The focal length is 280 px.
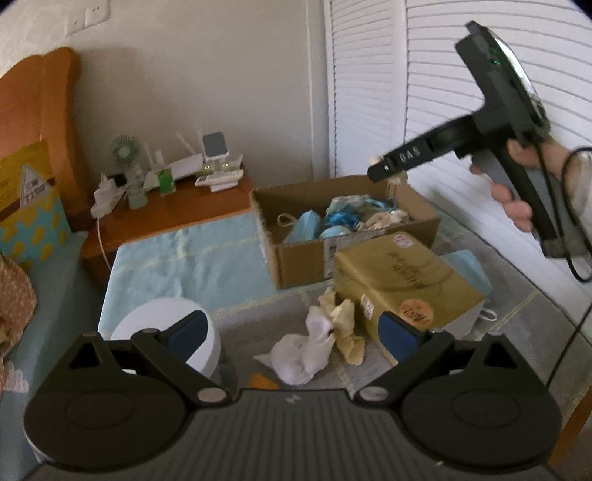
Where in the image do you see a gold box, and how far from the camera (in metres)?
[403,278], 0.236 metres

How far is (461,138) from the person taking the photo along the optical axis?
161 mm

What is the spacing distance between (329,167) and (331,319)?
0.876 metres

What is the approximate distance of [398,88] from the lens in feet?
1.571

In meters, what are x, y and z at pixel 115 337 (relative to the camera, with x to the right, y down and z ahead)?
(-0.148, 0.073, 0.189)

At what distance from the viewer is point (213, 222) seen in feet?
1.498

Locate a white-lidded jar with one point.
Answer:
(163, 322)

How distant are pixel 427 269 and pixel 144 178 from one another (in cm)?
85.2

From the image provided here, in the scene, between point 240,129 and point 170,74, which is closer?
point 170,74

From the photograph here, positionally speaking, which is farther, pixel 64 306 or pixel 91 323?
pixel 91 323

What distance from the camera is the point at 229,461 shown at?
0.131 feet

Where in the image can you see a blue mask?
(468, 265)

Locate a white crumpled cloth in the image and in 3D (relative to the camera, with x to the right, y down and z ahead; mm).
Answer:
(300, 353), at (7, 88, 223)

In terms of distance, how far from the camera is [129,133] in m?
0.753

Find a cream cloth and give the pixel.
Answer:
[342, 326]

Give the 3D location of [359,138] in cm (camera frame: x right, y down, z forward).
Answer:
(20.0, -33.2, 76.9)

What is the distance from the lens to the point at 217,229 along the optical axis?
1.441 feet

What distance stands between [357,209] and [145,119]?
78.5cm

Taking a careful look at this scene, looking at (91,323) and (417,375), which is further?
(91,323)

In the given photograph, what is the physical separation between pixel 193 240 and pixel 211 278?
102 millimetres

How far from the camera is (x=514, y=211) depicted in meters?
0.171

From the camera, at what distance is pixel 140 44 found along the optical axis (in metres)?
0.603
